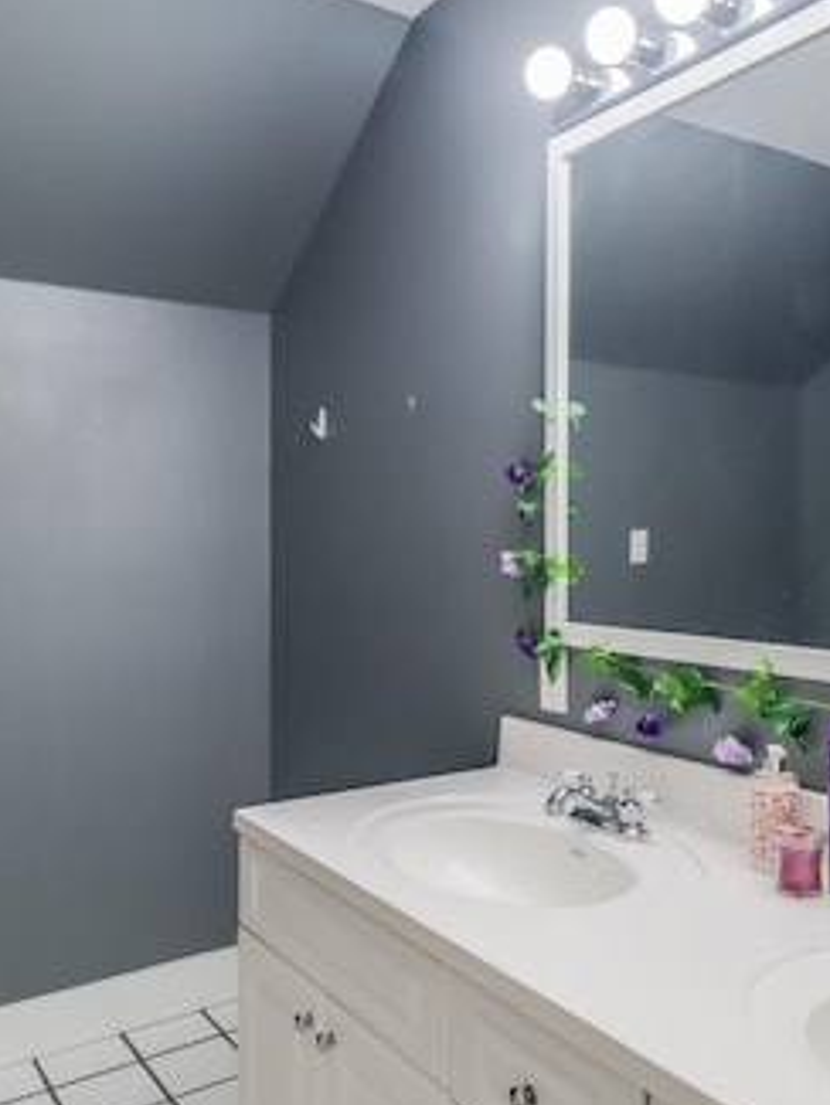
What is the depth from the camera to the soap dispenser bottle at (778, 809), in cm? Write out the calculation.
Opposite edges: (774, 742), (774, 874)
True size parallel to the image plane ≈ 17.1 cm
Size in the image = 874 − 742 = 132 px
Focal length ≈ 990 px
Distance from the camera = focal length × true size ÷ size in the image = 990 × 17.1 ÷ 132 = 128.2 cm
